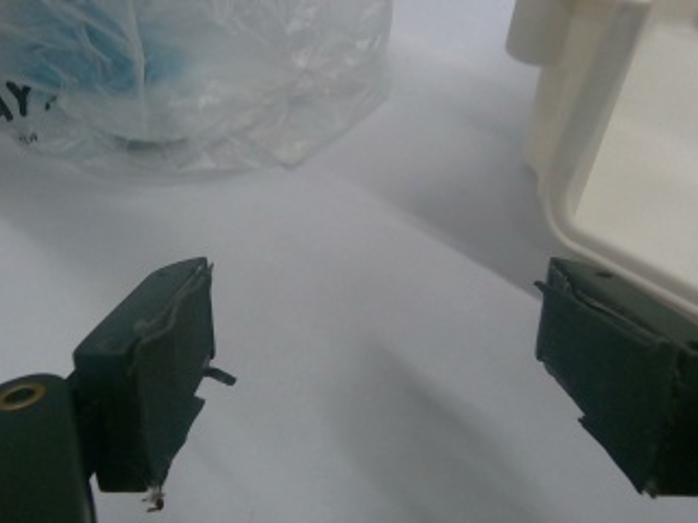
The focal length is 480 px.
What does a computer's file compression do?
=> Makes files take up less space
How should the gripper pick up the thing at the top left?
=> Gently pinch the loose plastic
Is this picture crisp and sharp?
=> No, it looks rather soft and grainy, with little fine detail.
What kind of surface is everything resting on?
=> A plain, pale, smooth surface
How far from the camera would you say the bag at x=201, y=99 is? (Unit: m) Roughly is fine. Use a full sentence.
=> The distance from the camera to the bag at x=201, y=99 is 0.18 m.
